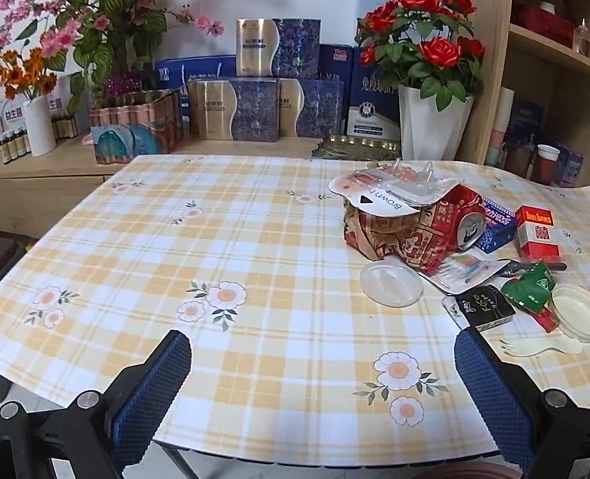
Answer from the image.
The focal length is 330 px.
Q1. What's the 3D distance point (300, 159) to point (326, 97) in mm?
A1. 281

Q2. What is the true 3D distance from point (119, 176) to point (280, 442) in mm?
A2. 558

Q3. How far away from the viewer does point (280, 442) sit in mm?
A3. 192

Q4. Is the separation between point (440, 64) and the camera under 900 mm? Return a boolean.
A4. True

